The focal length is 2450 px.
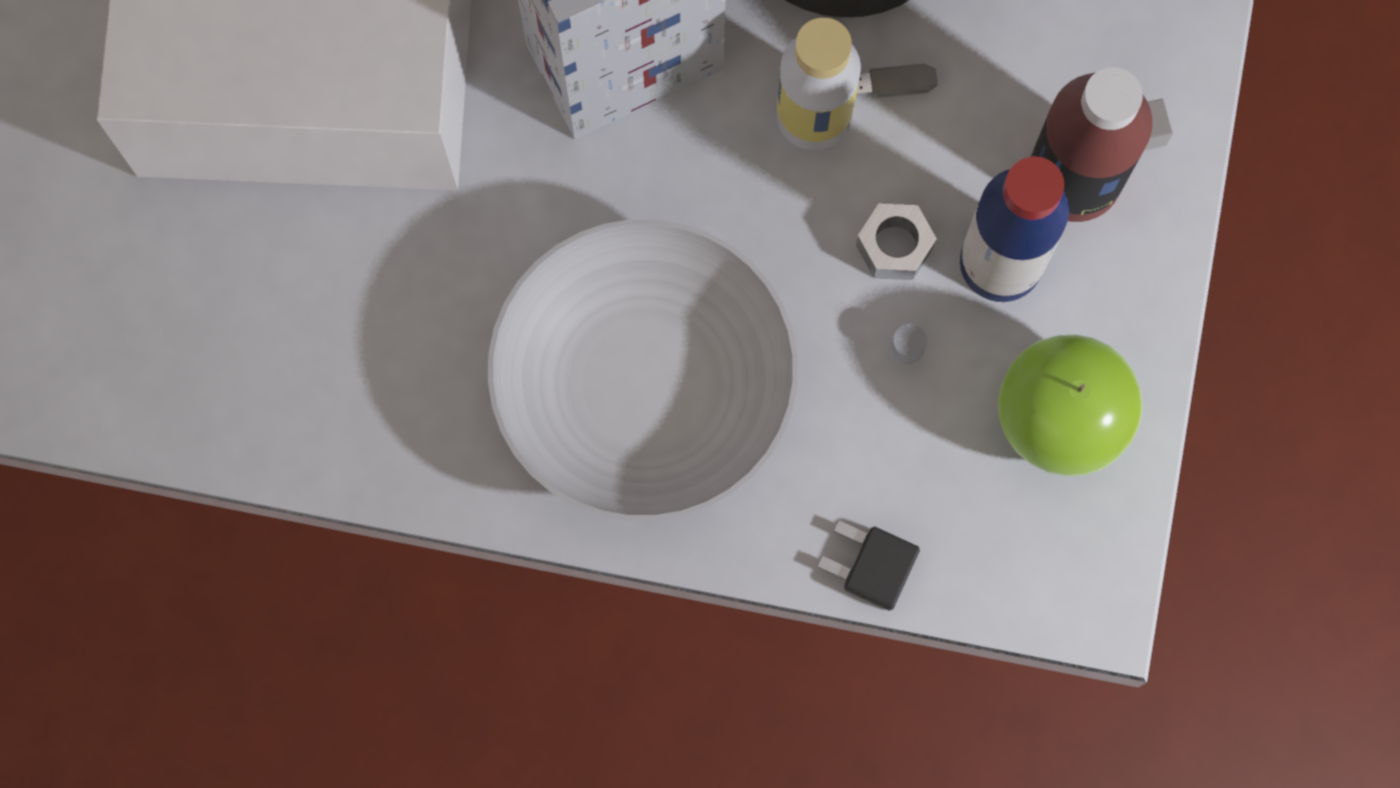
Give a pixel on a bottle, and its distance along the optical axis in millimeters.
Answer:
[818,85], 1329 millimeters

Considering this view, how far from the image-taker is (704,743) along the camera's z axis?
7.249ft

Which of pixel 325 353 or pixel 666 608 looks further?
pixel 666 608

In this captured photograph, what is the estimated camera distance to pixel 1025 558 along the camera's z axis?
1364 millimetres

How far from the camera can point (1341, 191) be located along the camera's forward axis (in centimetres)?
232.8

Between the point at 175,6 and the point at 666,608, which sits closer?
the point at 175,6

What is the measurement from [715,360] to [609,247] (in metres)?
0.087

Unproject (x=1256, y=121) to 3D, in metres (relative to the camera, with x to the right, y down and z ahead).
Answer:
(0.532, -0.261, 2.343)

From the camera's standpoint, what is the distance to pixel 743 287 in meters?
1.371

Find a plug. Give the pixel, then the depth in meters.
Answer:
(875,565), 1.349 meters

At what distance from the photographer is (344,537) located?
88.65 inches

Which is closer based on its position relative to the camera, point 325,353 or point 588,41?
point 588,41

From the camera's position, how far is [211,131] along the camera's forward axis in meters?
1.328

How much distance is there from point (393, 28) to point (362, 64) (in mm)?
26

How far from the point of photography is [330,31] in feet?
4.356

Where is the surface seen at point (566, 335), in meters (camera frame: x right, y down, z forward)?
(-0.075, -0.033, 1.385)

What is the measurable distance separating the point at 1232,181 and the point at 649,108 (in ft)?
3.457

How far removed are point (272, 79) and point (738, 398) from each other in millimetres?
310

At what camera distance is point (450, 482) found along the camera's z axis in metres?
1.373
